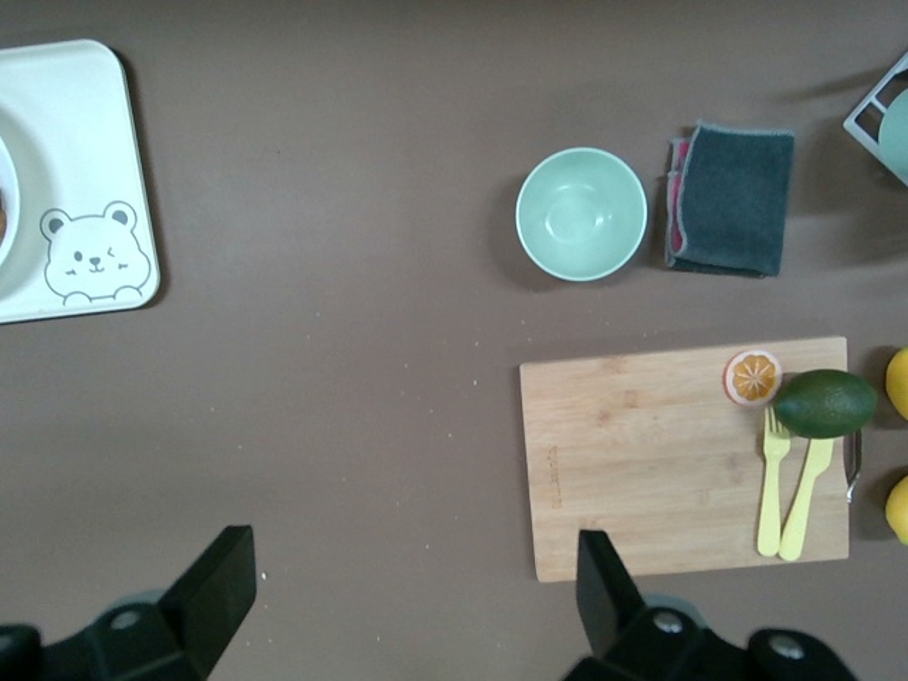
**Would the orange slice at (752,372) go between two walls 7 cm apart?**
Yep

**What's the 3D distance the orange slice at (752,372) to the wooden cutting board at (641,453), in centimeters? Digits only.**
13.7

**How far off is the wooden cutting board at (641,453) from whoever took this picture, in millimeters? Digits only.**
569

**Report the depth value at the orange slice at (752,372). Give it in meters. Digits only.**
0.551

